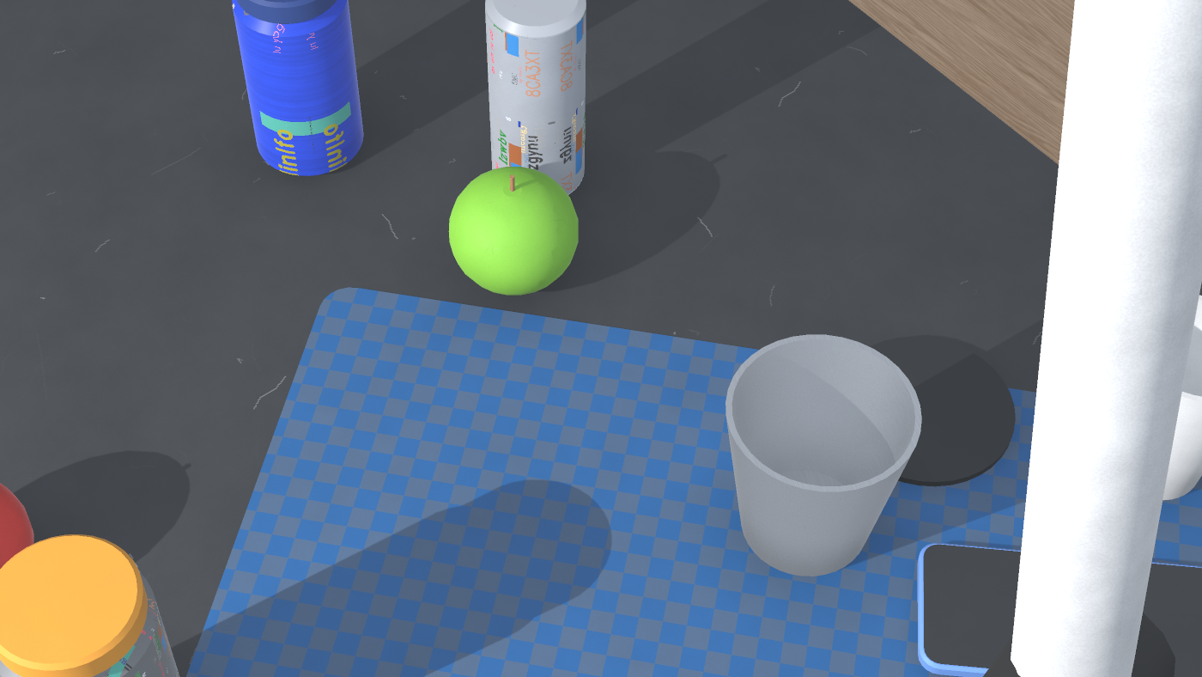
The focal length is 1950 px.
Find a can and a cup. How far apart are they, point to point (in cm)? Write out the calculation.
Can: pixel (537, 86), depth ≈ 103.5 cm
Cup: pixel (820, 440), depth ≈ 97.7 cm
Difference across the image ≈ 23.4 cm
Depth difference = 103.5 - 97.7 = 5.8 cm
Total distance = √(difference across the image² + depth difference²) = √(23.4² + 5.8²) = 24.1 cm
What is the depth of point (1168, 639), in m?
0.93
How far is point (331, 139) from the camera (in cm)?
109.9
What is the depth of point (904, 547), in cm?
96.9
